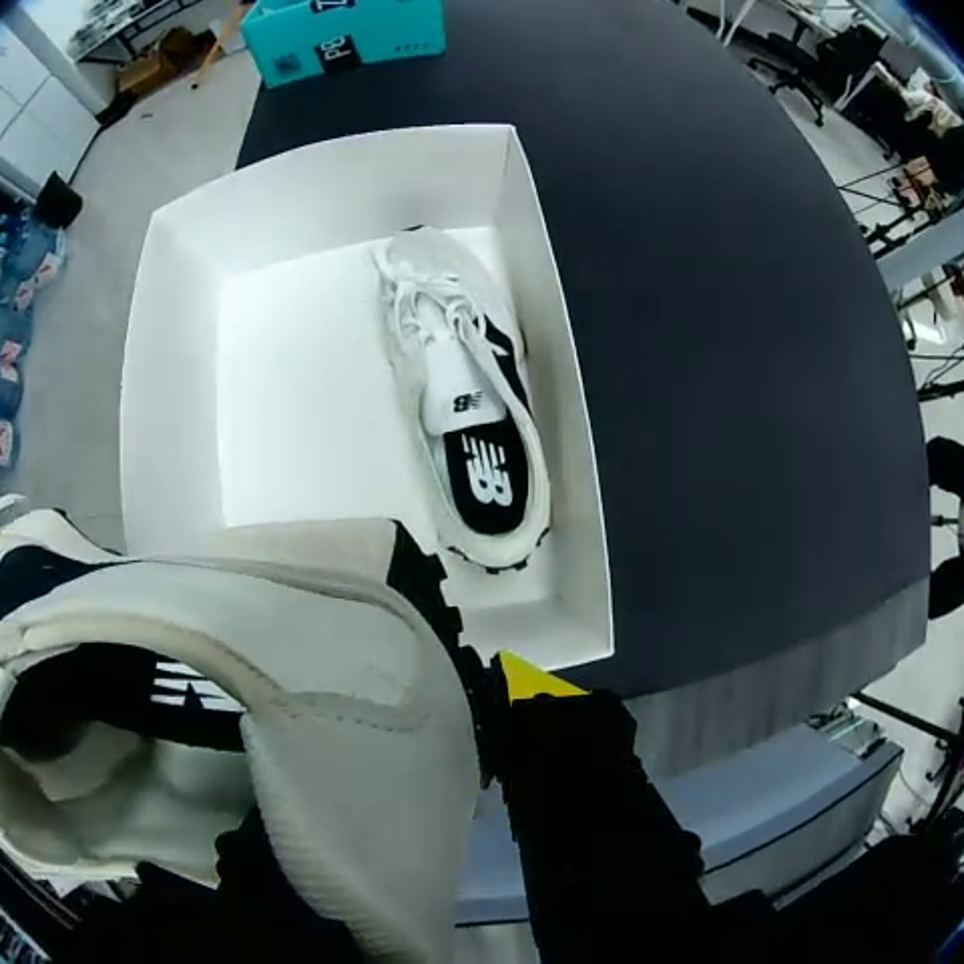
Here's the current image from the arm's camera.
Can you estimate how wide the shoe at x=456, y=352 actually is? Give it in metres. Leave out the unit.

0.086

